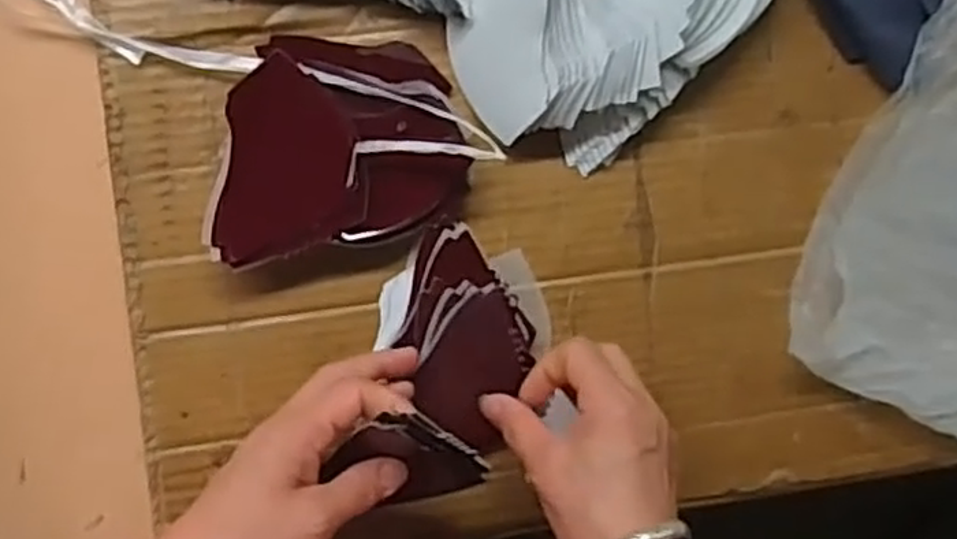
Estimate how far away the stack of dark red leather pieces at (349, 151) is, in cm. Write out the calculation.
Edge pixels: (228, 151), (491, 151)
Actual size ≈ 13.8 cm
Apparent size = 491 − 228 = 263 px
Focal length ≈ 900 px
Depth = focal length × actual size / apparent size = 900 × 13.8 / 263 = 47.2 cm
